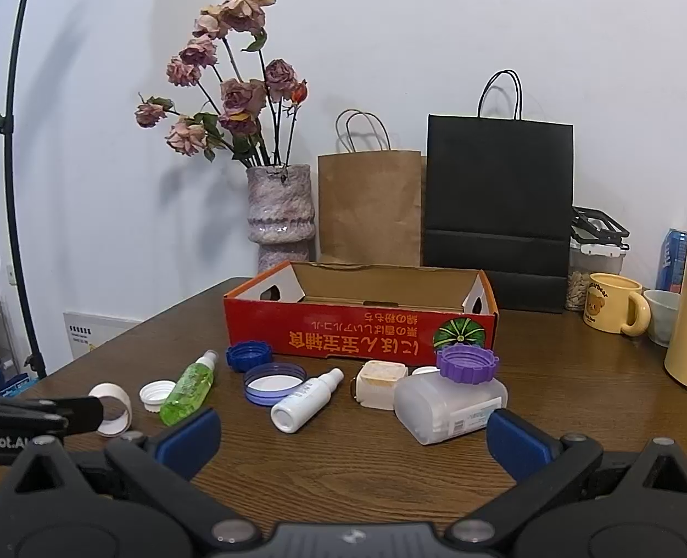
Prompt: depth of pixel (473, 223)
[inches] Roughly is fine.
Response: 26 in.

Prompt: depth of pixel (614, 110)
[inches] Roughly is fine.
Response: 25 in.

Prompt: depth of pixel (252, 388)
[inches] Roughly is fine.
Response: 15 in.

Prompt: depth of pixel (288, 478)
[inches] Roughly is fine.
Response: 11 in.

